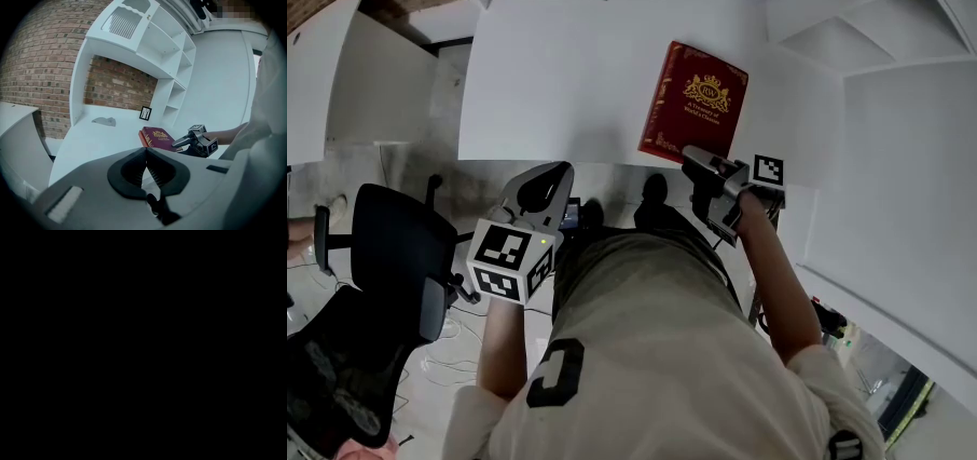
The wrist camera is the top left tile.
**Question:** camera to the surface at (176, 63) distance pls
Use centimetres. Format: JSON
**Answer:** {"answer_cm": 50.0}

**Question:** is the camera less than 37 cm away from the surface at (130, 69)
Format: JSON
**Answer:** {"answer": false}

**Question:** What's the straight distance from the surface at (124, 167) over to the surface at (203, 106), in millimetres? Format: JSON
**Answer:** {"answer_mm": 1105}

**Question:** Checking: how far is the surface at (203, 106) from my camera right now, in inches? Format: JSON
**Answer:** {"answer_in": 29.8}

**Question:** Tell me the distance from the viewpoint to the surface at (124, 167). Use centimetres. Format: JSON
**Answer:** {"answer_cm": 5.7}

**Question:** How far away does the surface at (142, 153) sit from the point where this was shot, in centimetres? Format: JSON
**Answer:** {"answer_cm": 9.2}

